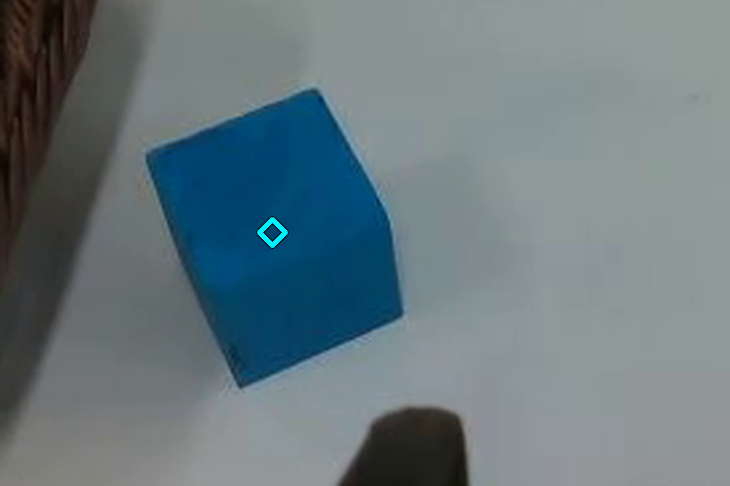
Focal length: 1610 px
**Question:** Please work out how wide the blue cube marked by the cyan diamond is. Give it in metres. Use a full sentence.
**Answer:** The width of the blue cube marked by the cyan diamond is 0.051 m.

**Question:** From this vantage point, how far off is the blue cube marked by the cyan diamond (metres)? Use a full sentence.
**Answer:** The distance from the camera to the blue cube marked by the cyan diamond is 0.407 m.

